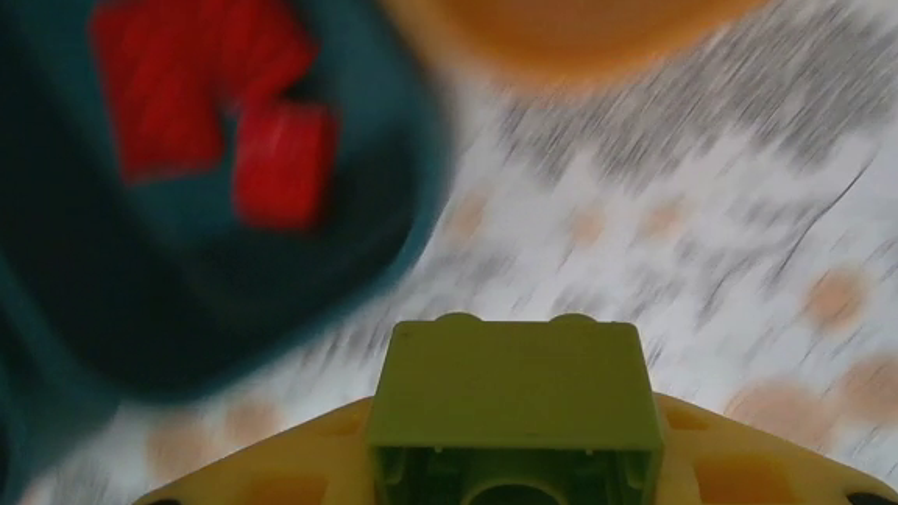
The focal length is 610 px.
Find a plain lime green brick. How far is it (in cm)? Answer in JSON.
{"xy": [515, 434], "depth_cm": 5.8}
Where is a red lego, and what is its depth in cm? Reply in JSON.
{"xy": [286, 141], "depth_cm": 22.7}
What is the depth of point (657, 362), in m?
0.234
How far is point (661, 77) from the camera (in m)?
0.220
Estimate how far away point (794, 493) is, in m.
0.061
